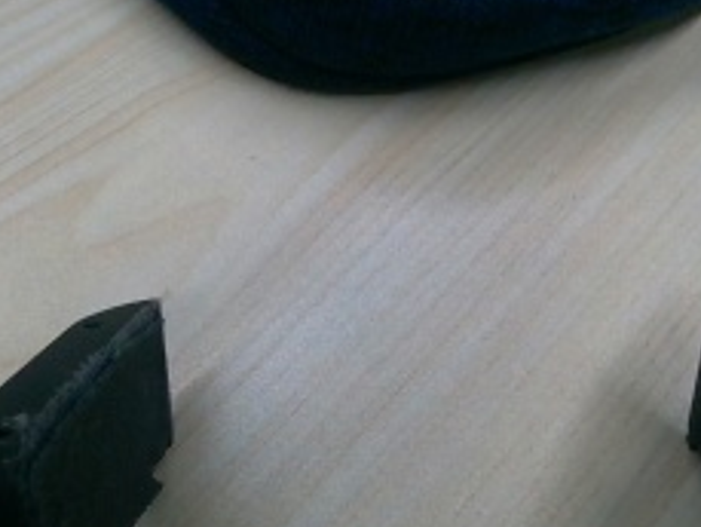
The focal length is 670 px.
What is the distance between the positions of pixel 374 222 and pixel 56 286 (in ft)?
0.194

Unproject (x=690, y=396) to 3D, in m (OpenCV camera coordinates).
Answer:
(0.058, 0.023, 0.109)

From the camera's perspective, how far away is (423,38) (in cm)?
13.3

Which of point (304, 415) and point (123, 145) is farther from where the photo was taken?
point (123, 145)

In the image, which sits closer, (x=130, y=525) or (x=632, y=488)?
(x=130, y=525)

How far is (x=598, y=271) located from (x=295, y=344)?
0.057 meters

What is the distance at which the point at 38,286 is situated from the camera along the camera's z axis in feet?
0.398

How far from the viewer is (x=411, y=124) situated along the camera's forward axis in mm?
139

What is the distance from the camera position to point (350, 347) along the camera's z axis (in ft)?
0.376

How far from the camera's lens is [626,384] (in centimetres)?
11.0

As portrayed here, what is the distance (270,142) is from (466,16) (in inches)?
1.80

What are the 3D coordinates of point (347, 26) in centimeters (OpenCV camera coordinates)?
(0.0, -4.7, 13.4)

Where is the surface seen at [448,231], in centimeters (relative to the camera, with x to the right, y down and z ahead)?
(1.9, -0.6, 12.6)

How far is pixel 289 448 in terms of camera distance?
0.106 metres

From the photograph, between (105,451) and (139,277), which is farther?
(139,277)

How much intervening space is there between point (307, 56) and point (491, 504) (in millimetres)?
94

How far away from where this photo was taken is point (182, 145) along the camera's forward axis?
137 mm

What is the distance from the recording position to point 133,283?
0.398 ft

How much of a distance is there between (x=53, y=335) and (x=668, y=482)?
0.106 meters

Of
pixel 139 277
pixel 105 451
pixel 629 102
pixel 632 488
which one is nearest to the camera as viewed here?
pixel 105 451

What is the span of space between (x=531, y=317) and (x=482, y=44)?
57mm

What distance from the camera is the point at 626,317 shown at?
0.117 m

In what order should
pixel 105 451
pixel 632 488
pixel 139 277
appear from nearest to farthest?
pixel 105 451 → pixel 632 488 → pixel 139 277
